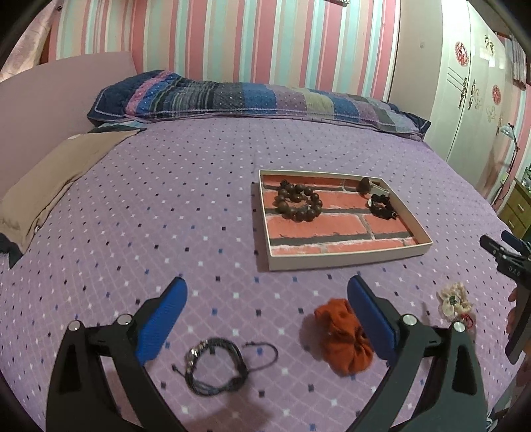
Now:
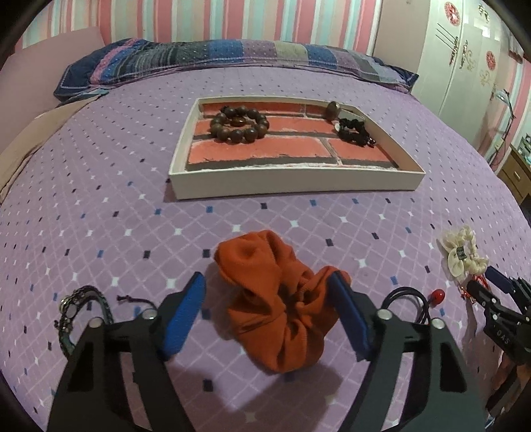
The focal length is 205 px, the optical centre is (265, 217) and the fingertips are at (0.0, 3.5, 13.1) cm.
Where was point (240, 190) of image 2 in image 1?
[314, 266]
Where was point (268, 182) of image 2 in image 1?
[331, 261]
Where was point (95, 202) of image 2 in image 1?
[189, 264]
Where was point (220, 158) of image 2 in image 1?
[292, 235]
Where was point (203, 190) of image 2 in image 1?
[290, 266]
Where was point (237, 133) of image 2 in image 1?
[301, 213]
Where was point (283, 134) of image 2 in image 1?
[332, 212]
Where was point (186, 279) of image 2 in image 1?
[292, 328]
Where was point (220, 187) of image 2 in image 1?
[301, 264]
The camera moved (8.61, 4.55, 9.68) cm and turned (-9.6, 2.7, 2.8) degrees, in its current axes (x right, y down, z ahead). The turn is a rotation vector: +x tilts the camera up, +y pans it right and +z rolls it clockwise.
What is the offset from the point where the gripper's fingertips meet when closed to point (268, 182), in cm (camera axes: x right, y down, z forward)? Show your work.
In image 1: (331, 261)
Lens distortion: too large to triangulate
Depth ≈ 20.0 cm
Right of the camera = (x - centre x) × depth / focal length = (268 - 265) × 20.0 / 205 = 0.3 cm
Down from the camera = (y - centre y) × depth / focal length = (182 - 217) × 20.0 / 205 = -3.4 cm
From the fingertips = (right, down, depth) - fingertips = (0.3, -3.4, 20.0) - (0.0, 3.5, 13.1) = (0.3, -6.9, 6.9) cm
Between the fingers? no
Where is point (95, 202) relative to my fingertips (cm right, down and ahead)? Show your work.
In image 1: (189, 264)
Lens distortion: too large to triangulate
Depth ≈ 18.5 cm
Right of the camera ≈ -20.8 cm
Down from the camera ≈ -1.9 cm
From the fingertips = (right, down, depth) - fingertips = (-20.8, -1.9, 18.5) - (0.0, 3.5, 13.1) = (-20.8, -5.4, 5.4) cm
Between the fingers? no
